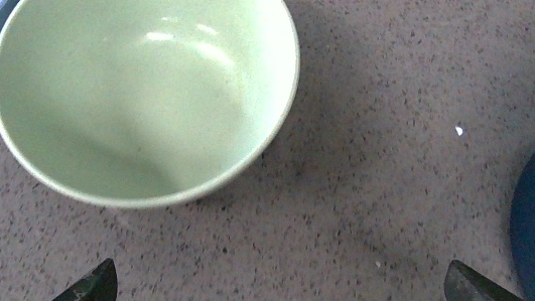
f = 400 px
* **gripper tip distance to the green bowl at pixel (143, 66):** 16.9 centimeters
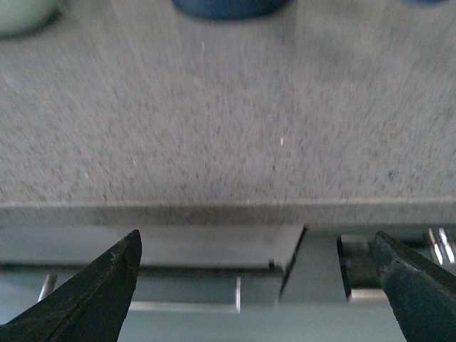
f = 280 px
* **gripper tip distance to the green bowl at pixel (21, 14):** 35.6 centimeters
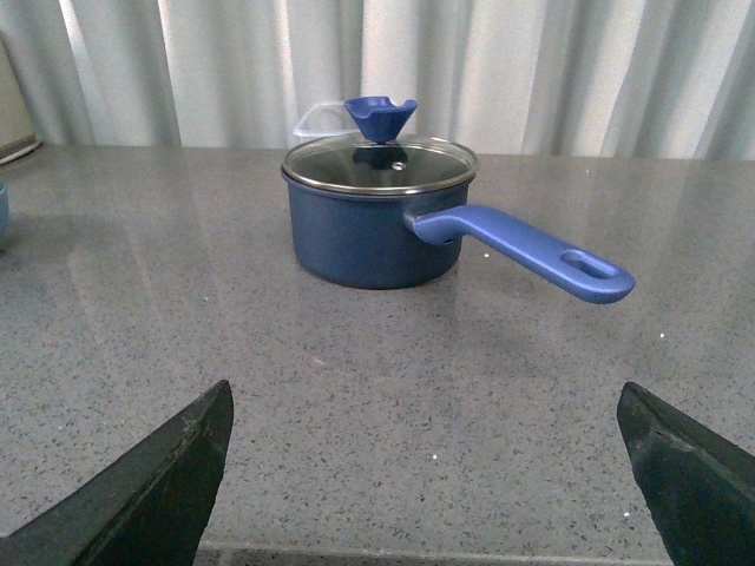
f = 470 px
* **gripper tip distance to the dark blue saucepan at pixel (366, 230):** 26.9 centimeters
